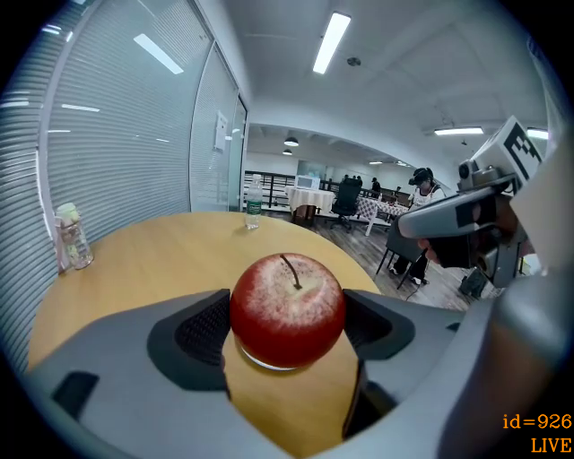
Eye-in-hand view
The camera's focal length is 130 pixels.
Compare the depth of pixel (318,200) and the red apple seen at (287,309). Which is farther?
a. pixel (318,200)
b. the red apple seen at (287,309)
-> a.
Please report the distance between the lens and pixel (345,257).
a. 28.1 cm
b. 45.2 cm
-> b.
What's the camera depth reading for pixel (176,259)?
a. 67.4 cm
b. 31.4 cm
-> b.
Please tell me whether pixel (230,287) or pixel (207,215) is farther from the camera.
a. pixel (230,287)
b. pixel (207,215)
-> b.
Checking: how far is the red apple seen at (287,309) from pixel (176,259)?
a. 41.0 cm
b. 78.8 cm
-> a.
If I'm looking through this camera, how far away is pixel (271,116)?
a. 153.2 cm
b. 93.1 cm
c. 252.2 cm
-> c.
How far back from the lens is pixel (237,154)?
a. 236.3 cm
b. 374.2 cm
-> a.
